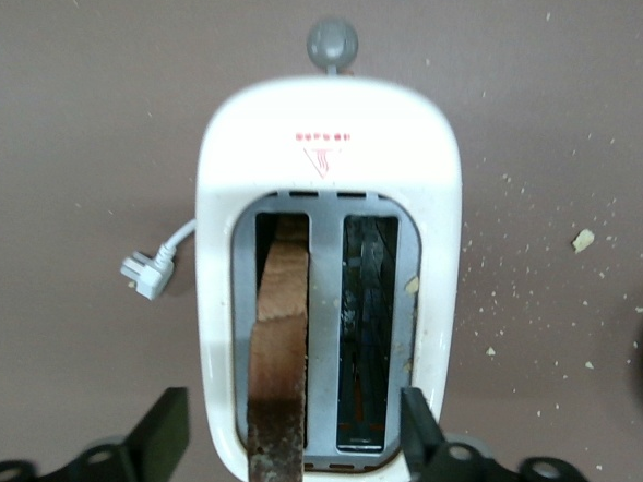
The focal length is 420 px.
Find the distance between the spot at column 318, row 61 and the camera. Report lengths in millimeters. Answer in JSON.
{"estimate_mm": 199}
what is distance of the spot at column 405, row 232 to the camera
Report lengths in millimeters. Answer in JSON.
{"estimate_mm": 198}
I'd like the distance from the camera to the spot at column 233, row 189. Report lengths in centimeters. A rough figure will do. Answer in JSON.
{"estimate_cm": 19}
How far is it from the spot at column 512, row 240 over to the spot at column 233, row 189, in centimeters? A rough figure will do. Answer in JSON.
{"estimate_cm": 26}
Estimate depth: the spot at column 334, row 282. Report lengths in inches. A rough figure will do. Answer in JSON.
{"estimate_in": 8}
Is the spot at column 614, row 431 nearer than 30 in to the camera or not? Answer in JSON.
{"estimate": true}
